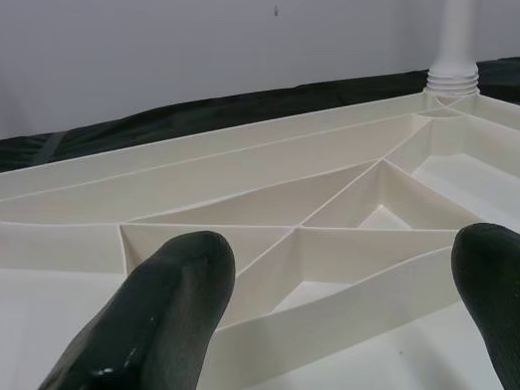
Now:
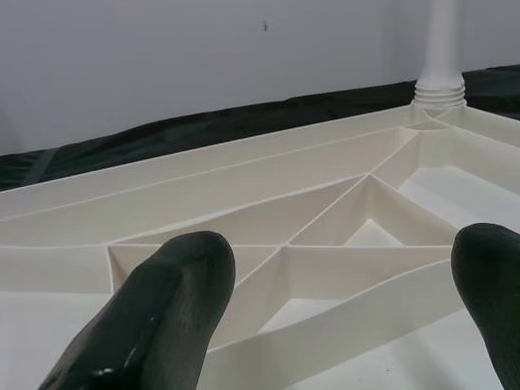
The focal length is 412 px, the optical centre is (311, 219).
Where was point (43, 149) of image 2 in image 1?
[51, 132]
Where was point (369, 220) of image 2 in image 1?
[380, 206]
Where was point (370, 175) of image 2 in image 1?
[383, 160]
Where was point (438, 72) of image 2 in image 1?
[451, 61]
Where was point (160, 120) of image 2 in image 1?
[169, 105]
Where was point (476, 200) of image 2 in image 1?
[489, 188]
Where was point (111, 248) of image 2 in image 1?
[122, 227]
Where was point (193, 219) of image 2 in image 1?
[202, 202]
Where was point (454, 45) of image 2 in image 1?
[469, 31]
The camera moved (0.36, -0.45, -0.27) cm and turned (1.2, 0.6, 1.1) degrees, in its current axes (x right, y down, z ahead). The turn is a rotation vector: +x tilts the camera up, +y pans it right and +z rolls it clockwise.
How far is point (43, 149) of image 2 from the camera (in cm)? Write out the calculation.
Same point in image 1: (51, 132)
Lens distortion: small
Corrected for the turn = (51, 132) rotated by (-1.2, -0.6, -1.1) degrees = (44, 145)
Parallax in y = 145 - 149 = -4 px, too small to triangulate
Estimated depth ≈ 48.3 cm
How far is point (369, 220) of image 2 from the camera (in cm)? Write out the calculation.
Same point in image 1: (380, 206)
Lens distortion: small
Corrected for the turn = (380, 206) rotated by (-1.2, -0.6, -1.1) degrees = (375, 213)
Parallax in y = 213 - 220 = -7 px, too small to triangulate
Estimated depth ≈ 27.4 cm
